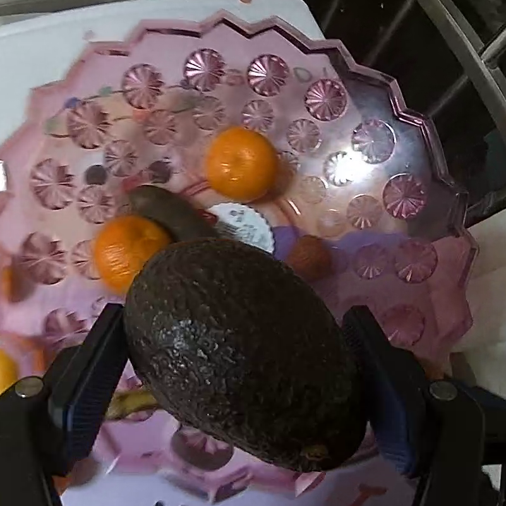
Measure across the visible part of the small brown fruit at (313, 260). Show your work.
Physical span ≈ 2.9 cm
Edge pixels: (295, 242), (329, 275)
Apparent span = √((329 - 295)² + (275 - 242)²) = 47 px
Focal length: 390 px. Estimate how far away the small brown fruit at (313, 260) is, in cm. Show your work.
Distance from the camera = focal length · physical span / apparent span = 390 · 2.9 / 47 = 24.1 cm
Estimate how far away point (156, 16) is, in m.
0.315
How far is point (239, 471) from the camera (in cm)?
14.5
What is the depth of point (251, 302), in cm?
9.0
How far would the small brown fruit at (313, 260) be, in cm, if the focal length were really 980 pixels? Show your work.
Distance from the camera = focal length · physical span / apparent span = 980 · 2.9 / 47 = 60.5 cm
